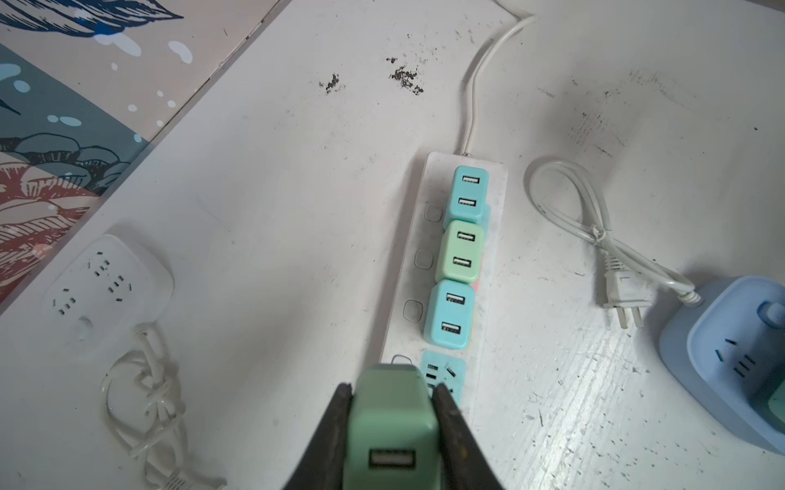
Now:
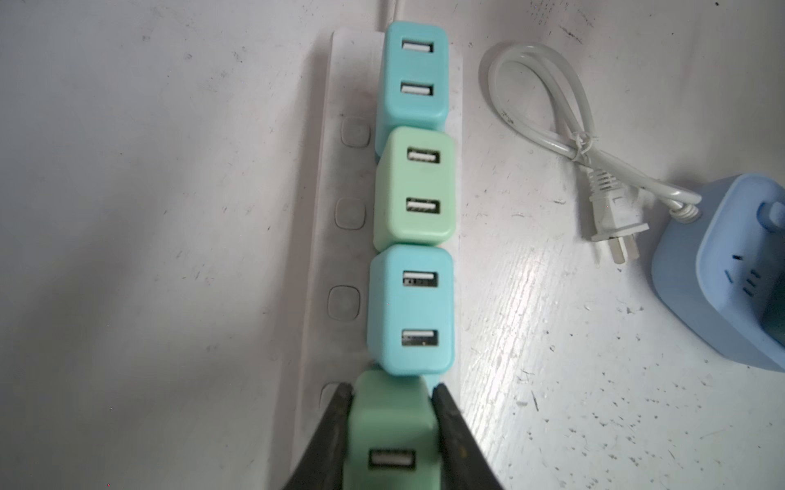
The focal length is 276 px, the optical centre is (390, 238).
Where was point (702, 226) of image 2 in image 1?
[700, 311]
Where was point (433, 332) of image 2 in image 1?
[458, 327]
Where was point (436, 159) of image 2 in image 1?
[472, 239]
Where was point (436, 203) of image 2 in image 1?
[469, 262]
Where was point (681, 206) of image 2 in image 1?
[684, 293]
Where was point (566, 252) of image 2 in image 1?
[581, 313]
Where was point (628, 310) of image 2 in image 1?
[634, 369]
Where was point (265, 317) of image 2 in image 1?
[365, 313]
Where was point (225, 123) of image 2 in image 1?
[359, 196]
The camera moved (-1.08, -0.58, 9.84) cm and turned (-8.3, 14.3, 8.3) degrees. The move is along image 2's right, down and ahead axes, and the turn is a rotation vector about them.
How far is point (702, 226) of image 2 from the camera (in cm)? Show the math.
Match in image 1: (700, 311)
Lens distortion: small
Without the rotation = (700, 311) rotated by (8.3, -14.3, -8.3) degrees = (576, 228)
Disparity in x = 576 - 702 = -126 px
Pixels from centre = 576 - 390 = 186 px
Depth = (focal length * move right - pixels from centre * move ahead) / disparity = (276 * (-1.08) - 186 * 9.84) / (-126) = (-298.08 - 1830.24) / (-126) = -2128.32 / (-126) = 16.9 cm
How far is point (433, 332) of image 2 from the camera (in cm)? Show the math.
Match in image 1: (458, 327)
Lens distortion: small
Without the rotation = (458, 327) rotated by (8.3, -14.3, -8.3) degrees = (395, 277)
Disparity in y = 277 - 332 = -55 px
Pixels from centre = 277 - 238 = 39 px
Depth = (focal length * move down - pixels from centre * move ahead) / disparity = (276 * (-0.58) - 39 * 9.84) / (-55) = (-160.08 - 383.76) / (-55) = -543.84 / (-55) = 9.9 cm
